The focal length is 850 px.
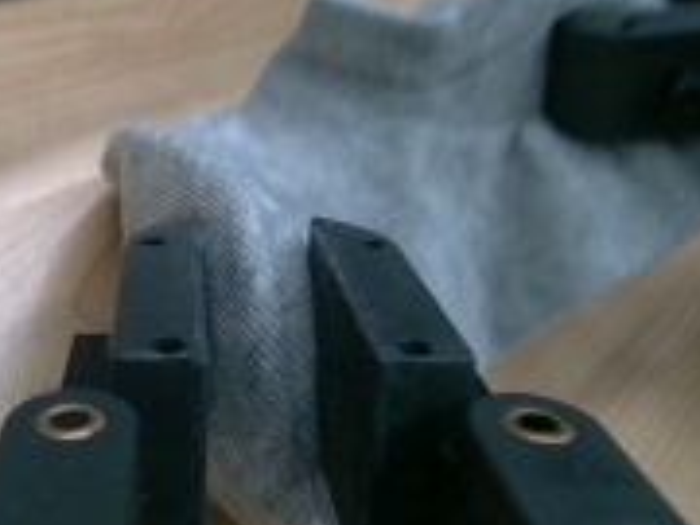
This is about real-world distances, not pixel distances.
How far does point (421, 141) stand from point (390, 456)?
0.280 feet

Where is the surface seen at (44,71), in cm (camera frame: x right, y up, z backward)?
(-6.2, 3.9, -16.5)

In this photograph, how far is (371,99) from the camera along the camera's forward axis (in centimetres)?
15.7

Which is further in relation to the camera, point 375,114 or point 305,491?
point 375,114

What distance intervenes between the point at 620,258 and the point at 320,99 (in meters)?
0.06

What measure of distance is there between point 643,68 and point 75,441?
0.409 ft

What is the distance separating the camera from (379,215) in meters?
0.14

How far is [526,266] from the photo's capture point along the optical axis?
15.7cm

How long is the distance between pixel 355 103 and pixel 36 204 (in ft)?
0.20

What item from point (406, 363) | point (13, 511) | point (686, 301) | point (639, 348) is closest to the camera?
point (13, 511)

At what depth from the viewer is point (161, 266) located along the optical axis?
9.2cm

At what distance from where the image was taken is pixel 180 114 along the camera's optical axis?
18.0cm

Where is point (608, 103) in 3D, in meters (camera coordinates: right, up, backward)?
(0.044, 0.028, -0.160)

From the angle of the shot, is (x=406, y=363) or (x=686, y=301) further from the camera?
(x=686, y=301)

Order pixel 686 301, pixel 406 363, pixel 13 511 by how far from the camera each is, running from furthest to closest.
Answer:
pixel 686 301 > pixel 406 363 > pixel 13 511

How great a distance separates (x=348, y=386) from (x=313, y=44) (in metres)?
0.09

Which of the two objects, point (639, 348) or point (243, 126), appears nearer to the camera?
point (243, 126)

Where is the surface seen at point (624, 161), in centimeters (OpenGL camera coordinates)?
(4.8, 1.8, -16.5)

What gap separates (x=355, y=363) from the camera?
83 mm

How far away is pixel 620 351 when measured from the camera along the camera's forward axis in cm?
21.5

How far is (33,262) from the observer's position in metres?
0.14

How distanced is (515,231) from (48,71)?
96mm

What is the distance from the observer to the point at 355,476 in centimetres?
8.3
